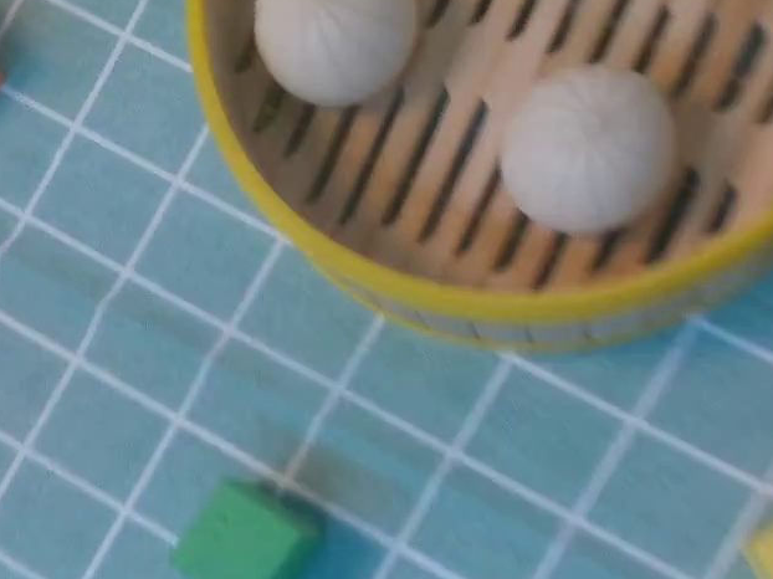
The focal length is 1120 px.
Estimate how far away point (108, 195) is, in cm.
44.2
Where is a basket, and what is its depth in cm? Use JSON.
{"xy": [513, 302], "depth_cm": 32.7}
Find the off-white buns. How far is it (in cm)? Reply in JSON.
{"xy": [589, 147], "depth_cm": 32.4}
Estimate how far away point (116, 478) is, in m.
0.432
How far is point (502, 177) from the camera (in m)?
0.367
